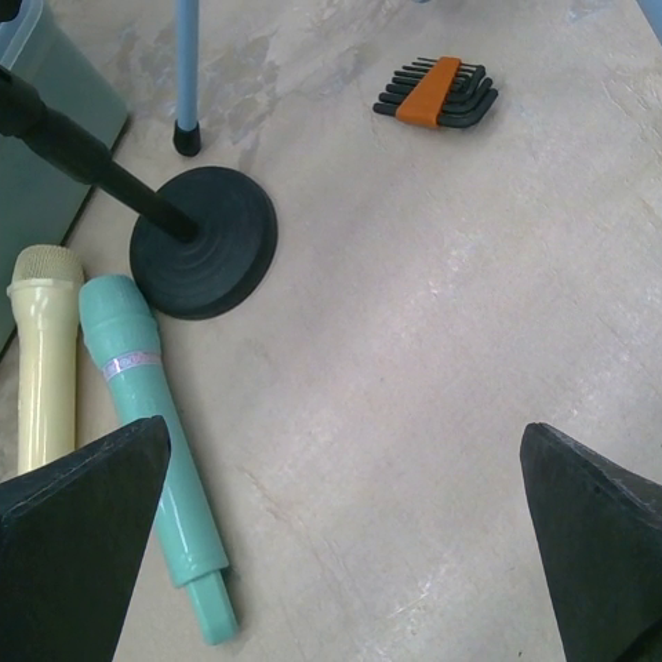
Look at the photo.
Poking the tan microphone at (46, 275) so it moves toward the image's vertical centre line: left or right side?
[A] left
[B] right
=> [A] left
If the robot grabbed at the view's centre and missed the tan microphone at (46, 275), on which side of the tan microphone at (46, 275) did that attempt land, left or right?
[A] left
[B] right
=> [B] right
